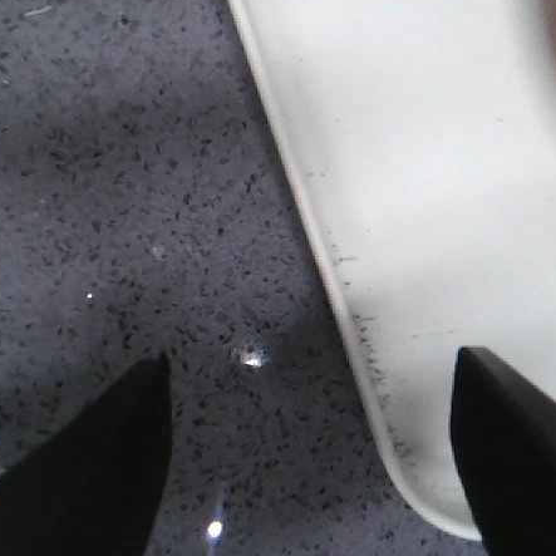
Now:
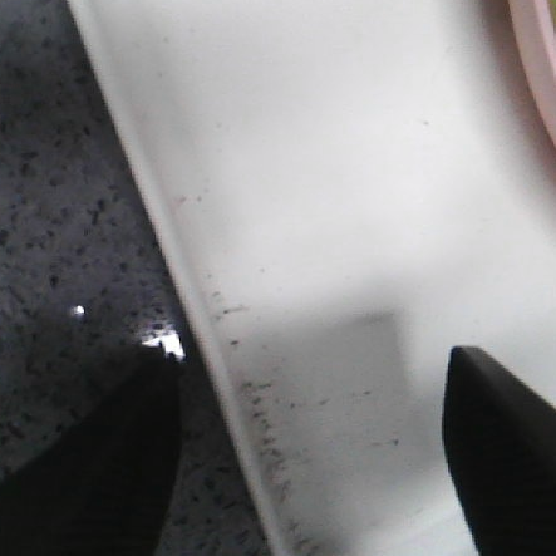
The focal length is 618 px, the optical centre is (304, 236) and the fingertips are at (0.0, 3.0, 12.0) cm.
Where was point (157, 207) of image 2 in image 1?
[297, 182]
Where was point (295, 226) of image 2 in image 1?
[394, 198]
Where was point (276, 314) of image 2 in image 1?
[379, 264]
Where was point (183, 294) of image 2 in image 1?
[314, 246]
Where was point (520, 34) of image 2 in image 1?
out of view
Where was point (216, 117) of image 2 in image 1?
[335, 114]
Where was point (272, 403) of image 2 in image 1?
[375, 332]
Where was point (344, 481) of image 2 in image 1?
[430, 400]
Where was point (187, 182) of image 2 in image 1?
[314, 162]
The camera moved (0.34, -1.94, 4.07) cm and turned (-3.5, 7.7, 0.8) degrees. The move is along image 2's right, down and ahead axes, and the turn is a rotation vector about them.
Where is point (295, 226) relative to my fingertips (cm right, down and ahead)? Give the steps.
Same point in image 1: (394, 198)
Lens distortion: small
Without the rotation = (394, 198) rotated by (3.5, -7.7, -0.8) degrees = (310, 160)
Disparity in y = 160 − 226 = -66 px
Pixels from centre = 160 − 236 = -76 px
Depth = (focal length × move down − pixels from centre × move ahead) / disparity = (618 × (-1.94) − (-76) × 4.07) / (-66) = (-1198.92 − (-309.32)) / (-66) = -889.6 / (-66) = 13.5 cm
Right of the camera = (x − centre x) × depth / focal length = (295 − 304) × 13.5 / 618 = -0.2 cm
Down from the camera = (y − centre y) × depth / focal length = (226 − 236) × 13.5 / 618 = -0.2 cm
Offset = (right, down, depth) − fingertips = (-0.2, -0.2, 13.5) − (0.0, 3.0, 12.0) = (-0.2, -3.2, 1.5) cm
Would the fingertips close on that exact spot? no
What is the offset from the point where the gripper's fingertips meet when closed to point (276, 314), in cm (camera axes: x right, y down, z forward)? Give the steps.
Same point in image 1: (379, 264)
Lens distortion: small
Without the rotation = (379, 264) rotated by (3.5, -7.7, -0.8) degrees = (296, 226)
Disparity in y = 226 − 314 = -88 px
Pixels from centre = 226 − 236 = -10 px
Depth = (focal length × move down − pixels from centre × move ahead) / disparity = (618 × (-1.94) − (-10) × 4.07) / (-88) = (-1198.92 − (-40.7)) / (-88) = -1158.22 / (-88) = 13.2 cm
Right of the camera = (x − centre x) × depth / focal length = (276 − 304) × 13.2 / 618 = -0.6 cm
Down from the camera = (y − centre y) × depth / focal length = (314 − 236) × 13.2 / 618 = 1.7 cm
Offset = (right, down, depth) − fingertips = (-0.6, 1.7, 13.2) − (0.0, 3.0, 12.0) = (-0.6, -1.3, 1.2) cm
Would the fingertips close on that exact spot? no
